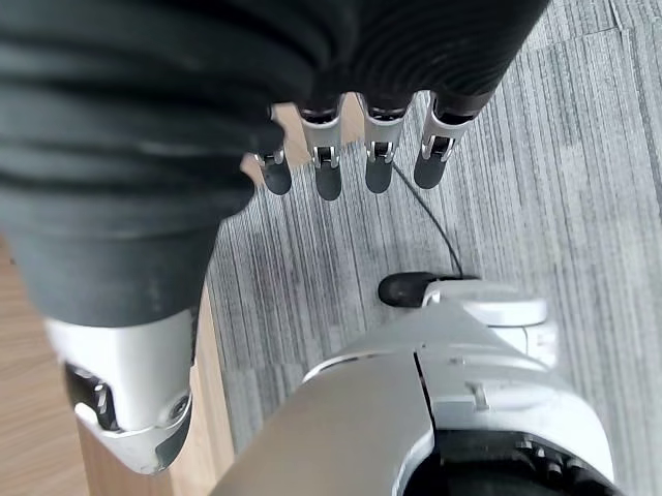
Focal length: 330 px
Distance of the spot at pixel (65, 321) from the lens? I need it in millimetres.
56 millimetres
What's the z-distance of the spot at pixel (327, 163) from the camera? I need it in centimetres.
17 centimetres
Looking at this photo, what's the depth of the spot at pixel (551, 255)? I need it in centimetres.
55 centimetres
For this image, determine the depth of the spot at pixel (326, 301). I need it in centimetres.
66 centimetres
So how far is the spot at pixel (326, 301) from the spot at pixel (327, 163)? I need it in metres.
0.51 metres
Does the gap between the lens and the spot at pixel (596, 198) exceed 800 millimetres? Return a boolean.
false
